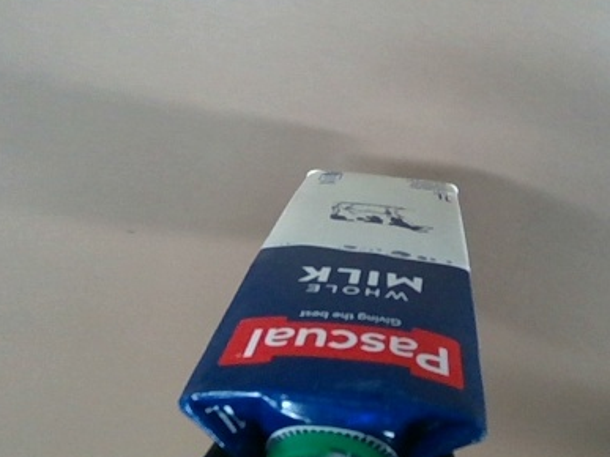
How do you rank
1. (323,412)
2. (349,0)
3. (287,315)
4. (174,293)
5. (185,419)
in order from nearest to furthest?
1. (323,412)
2. (287,315)
3. (349,0)
4. (174,293)
5. (185,419)

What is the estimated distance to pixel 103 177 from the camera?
412 mm

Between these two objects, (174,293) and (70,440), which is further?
(70,440)

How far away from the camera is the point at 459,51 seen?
35.3 centimetres

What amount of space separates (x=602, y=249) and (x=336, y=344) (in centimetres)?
30.7

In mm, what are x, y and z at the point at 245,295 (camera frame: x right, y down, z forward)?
(-16, 18, 166)

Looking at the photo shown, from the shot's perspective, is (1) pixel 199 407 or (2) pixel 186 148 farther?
(2) pixel 186 148

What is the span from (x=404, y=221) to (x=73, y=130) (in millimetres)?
266

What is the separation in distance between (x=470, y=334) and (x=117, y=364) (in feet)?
1.211

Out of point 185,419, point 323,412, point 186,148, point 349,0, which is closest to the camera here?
point 323,412

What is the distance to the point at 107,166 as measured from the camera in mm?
409

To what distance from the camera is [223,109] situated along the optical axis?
0.385 metres

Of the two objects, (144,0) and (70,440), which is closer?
(144,0)

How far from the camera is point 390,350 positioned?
0.141 metres

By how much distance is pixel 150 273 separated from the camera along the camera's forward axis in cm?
43.3

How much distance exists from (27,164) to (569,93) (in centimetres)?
34.5

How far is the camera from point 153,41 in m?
0.376

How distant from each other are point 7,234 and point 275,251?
12.23 inches

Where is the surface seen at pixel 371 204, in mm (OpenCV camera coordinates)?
(25, -9, 231)

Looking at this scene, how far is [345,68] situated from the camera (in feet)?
1.200

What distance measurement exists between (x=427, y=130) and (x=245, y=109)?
0.113 metres

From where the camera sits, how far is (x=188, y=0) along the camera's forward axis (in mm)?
365

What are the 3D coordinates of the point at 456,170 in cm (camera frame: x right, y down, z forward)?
(9.6, -3.6, 37.9)
